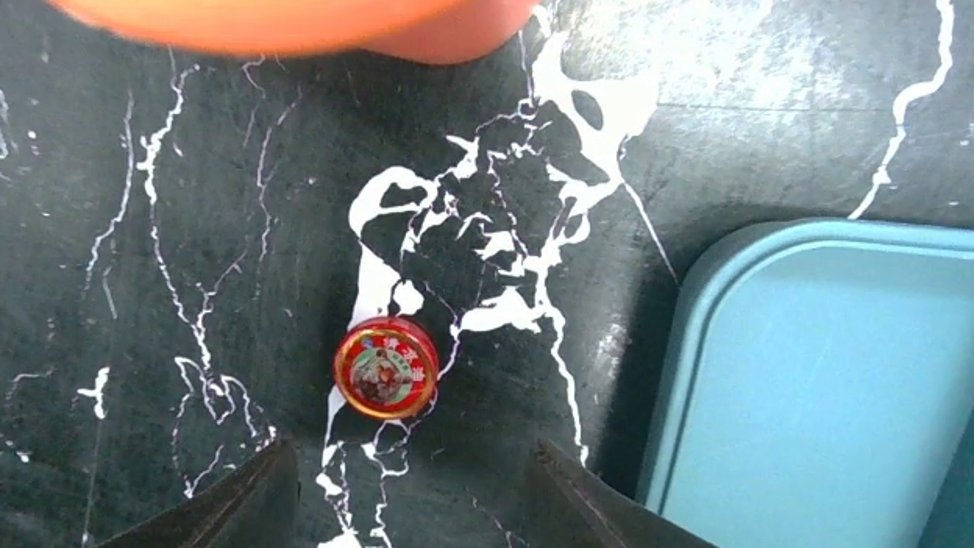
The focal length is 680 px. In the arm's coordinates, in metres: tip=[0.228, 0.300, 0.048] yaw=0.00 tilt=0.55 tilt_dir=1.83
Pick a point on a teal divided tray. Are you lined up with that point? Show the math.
Teal divided tray: pixel (865, 445)
Spot straight below the gripper: (422, 412)
Offset right in the picture ≈ 0.109 m
Offset up in the picture ≈ -0.006 m
Picture right, in the arm's axes = (cos(yaw), sin(yaw)) = (cos(0.00), sin(0.00)) = (1.000, 0.000)
Picture up, in the arm's axes = (-sin(yaw), cos(yaw)) = (0.000, 1.000)
Move = offset right · picture right + offset up · picture up = 0.109 · (1.000, 0.000) + (-0.006) · (0.000, 1.000) = (0.109, -0.006) m
Goal = tip + move = (0.228, 0.300) + (0.109, -0.006) = (0.337, 0.294) m
Length of the move = √(0.109² + (-0.006)²) = 0.109 m
Lined up (within 0.02 m)? 0.109 ≥ 0.02, so no
